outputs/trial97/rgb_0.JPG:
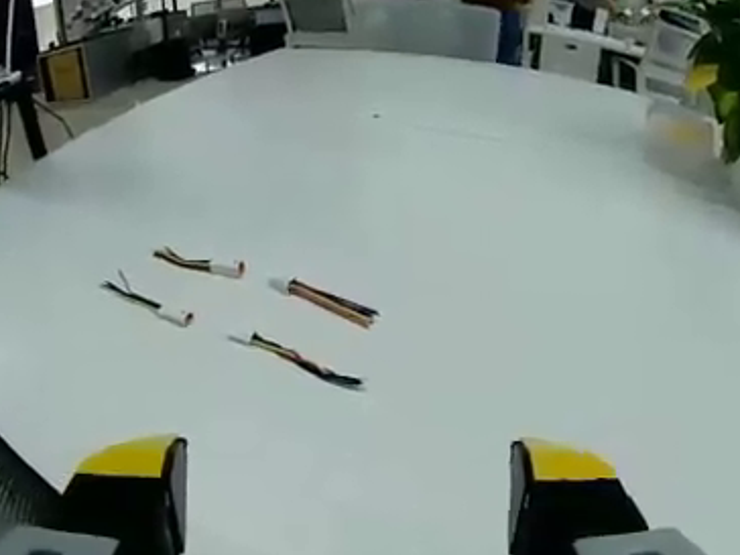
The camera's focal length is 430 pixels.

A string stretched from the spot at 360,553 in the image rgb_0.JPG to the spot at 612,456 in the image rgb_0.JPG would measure 14 cm.
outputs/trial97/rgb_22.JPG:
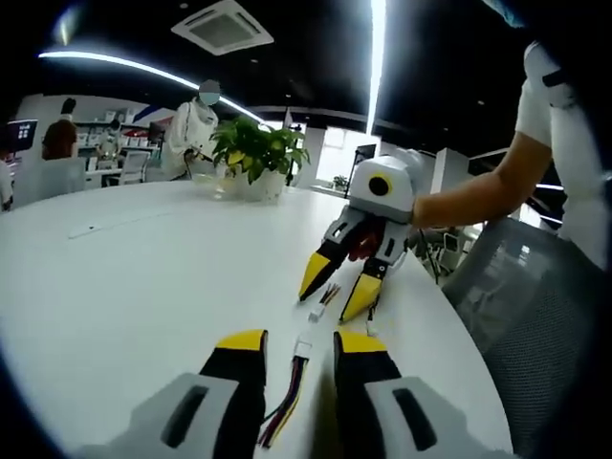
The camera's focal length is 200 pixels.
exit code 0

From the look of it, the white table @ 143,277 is 16 cm from the camera.
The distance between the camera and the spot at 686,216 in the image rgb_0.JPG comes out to 41 cm.
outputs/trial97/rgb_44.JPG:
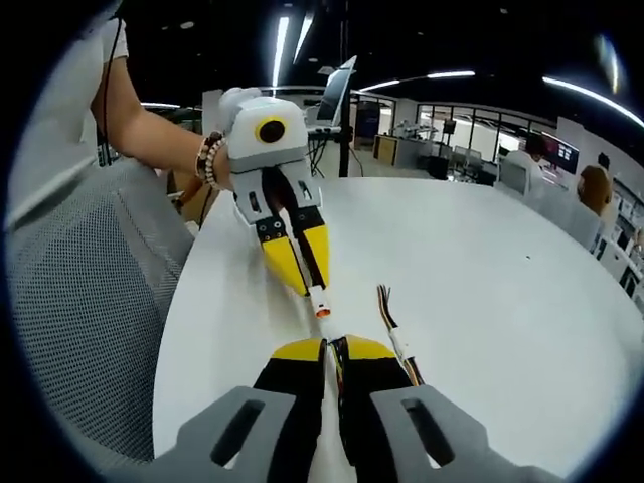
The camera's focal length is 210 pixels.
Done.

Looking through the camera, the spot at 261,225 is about 17 cm away.
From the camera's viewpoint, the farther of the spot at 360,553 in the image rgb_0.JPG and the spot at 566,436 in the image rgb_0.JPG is the spot at 566,436 in the image rgb_0.JPG.
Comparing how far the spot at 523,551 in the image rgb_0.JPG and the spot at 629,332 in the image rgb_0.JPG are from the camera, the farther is the spot at 629,332 in the image rgb_0.JPG.
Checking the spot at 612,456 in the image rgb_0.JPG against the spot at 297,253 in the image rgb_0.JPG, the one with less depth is the spot at 612,456 in the image rgb_0.JPG.
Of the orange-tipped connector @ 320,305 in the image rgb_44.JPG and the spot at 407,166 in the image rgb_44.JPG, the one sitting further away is the spot at 407,166 in the image rgb_44.JPG.
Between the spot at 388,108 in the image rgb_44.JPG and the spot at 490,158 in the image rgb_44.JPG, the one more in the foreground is the spot at 490,158 in the image rgb_44.JPG.
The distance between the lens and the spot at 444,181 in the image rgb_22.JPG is 378 cm.
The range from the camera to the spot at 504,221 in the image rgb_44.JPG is 45 cm.
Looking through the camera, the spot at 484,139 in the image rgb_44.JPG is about 428 cm away.
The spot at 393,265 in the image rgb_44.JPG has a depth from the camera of 27 cm.
